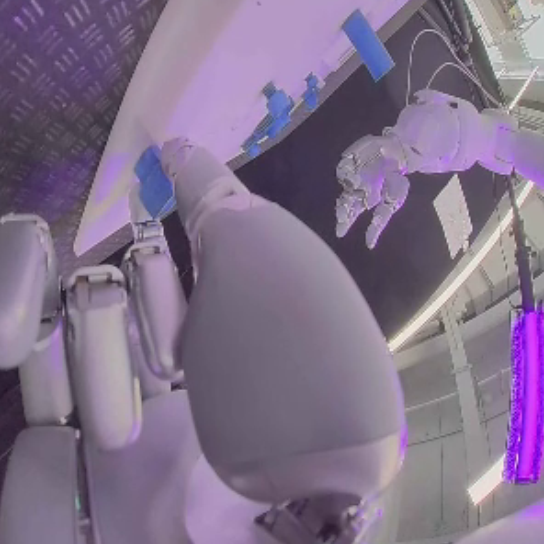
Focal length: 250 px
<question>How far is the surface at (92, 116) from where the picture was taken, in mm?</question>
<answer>Estimated at 62 millimeters.</answer>
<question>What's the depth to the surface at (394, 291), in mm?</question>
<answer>Its depth is about 1286 millimeters.</answer>
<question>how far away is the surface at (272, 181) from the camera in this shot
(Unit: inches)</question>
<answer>Somewhere near 43.6 inches.</answer>
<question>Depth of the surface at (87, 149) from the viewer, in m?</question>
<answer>0.073 meters.</answer>
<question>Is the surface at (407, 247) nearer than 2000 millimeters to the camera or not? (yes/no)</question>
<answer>yes</answer>
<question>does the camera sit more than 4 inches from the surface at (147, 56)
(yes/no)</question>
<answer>no</answer>
